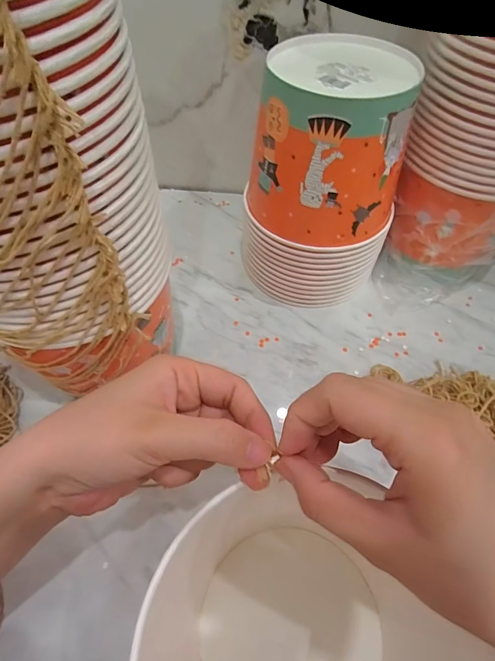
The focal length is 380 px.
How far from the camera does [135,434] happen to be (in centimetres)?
17.3

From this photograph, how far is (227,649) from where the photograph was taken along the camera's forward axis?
0.268m

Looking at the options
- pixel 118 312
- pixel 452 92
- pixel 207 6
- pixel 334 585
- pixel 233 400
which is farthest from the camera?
pixel 207 6

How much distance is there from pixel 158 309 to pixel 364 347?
0.231 meters

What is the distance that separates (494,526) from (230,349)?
0.311 meters

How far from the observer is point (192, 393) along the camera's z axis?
21.7 centimetres

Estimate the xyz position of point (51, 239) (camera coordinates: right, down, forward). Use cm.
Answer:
(-10.0, -4.6, 19.3)

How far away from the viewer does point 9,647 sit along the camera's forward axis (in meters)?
0.275

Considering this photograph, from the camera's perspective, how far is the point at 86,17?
15.6 centimetres

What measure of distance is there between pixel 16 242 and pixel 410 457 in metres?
0.200

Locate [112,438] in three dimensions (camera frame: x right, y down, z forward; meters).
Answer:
(-0.062, 0.049, 0.173)

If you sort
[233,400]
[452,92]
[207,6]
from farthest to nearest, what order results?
[207,6] > [452,92] > [233,400]

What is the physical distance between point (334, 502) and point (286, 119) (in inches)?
11.31

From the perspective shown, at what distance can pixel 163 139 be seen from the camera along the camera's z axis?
52.9 cm

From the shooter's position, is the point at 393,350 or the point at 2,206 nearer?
the point at 2,206

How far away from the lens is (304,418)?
0.576 ft

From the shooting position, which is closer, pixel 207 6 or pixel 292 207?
pixel 292 207

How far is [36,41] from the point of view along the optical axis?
0.467 ft

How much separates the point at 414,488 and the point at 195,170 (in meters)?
0.529

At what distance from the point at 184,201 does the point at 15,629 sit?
0.509 meters

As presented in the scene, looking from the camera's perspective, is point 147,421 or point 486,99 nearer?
point 147,421

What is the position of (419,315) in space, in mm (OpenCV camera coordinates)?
(202, -18, 444)

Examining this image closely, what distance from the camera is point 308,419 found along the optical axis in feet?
0.574
